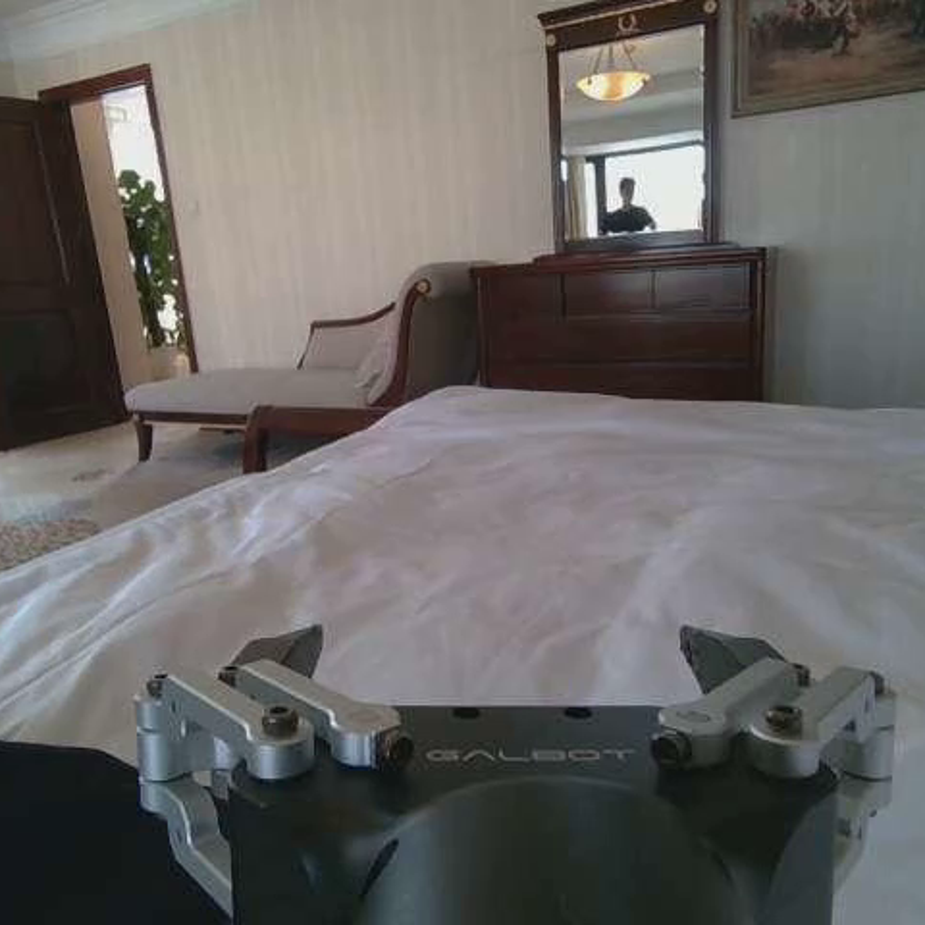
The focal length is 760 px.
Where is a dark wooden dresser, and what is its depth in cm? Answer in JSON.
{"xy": [644, 322], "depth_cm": 288.6}
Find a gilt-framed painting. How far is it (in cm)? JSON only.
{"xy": [808, 52], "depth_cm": 280.7}
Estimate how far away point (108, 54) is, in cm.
429.8
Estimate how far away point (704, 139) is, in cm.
301.4
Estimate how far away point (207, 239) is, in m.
4.35
